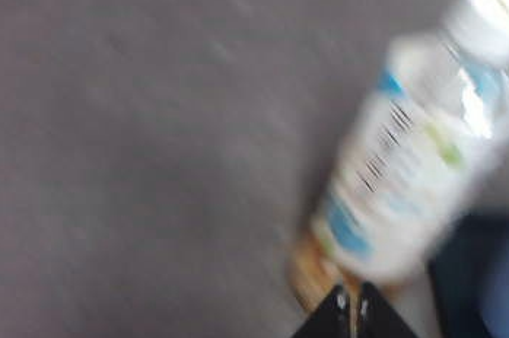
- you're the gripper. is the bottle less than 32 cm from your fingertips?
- Yes.
